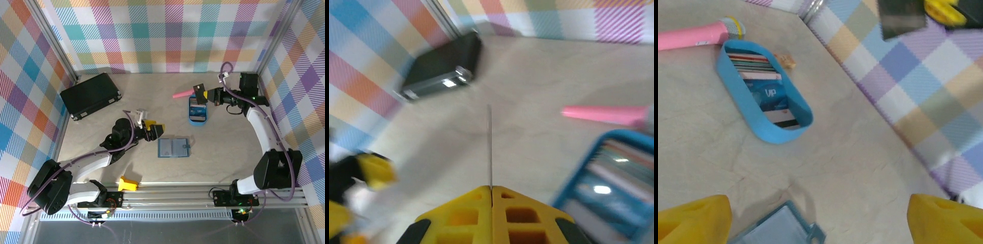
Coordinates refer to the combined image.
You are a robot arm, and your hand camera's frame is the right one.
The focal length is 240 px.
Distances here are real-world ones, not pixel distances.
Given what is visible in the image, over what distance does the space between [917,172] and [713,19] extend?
58.1 cm

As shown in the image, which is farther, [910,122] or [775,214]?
[910,122]

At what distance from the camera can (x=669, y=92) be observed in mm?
298

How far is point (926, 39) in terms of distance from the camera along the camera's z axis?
0.65m

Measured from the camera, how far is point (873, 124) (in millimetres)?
612

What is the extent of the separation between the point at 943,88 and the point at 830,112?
35.2cm

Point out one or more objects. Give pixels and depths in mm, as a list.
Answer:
- blue oval tray (748,108): 331 mm

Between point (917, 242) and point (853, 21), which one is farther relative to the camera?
point (853, 21)

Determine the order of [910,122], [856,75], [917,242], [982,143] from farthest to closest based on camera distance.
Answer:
[856,75]
[910,122]
[982,143]
[917,242]

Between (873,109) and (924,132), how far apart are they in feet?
0.56

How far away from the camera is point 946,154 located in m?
0.67

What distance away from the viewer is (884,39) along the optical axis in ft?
0.75

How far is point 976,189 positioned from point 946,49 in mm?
391

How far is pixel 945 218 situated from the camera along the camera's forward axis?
0.230ft

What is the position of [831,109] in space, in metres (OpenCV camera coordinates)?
(0.024, -0.027, 0.524)

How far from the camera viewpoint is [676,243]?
0.06m

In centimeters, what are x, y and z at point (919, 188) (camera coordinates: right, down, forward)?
(23.2, 15.5, 55.3)

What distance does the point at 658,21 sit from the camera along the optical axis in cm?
36.4
